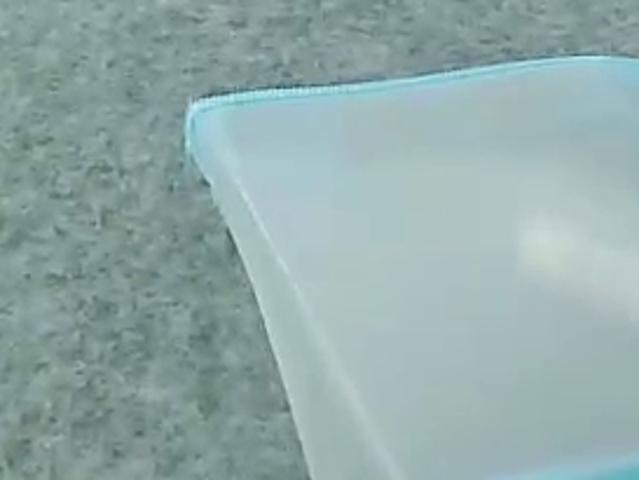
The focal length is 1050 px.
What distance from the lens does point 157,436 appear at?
0.225m

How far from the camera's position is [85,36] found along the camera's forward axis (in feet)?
1.031

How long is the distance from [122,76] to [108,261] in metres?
0.065

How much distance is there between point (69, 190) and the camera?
275mm

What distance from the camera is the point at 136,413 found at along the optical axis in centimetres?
23.0

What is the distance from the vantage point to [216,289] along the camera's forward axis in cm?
24.9

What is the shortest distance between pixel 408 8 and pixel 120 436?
15.2cm

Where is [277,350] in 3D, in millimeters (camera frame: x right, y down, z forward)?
(-9, 23, 224)

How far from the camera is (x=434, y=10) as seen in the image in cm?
30.9

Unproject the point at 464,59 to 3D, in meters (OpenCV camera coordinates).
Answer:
(0.040, -0.049, 0.294)

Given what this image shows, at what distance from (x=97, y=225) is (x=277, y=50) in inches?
2.93

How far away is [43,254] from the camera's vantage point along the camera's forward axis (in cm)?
26.3

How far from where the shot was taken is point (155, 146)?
0.926ft

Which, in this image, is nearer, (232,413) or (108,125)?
(232,413)
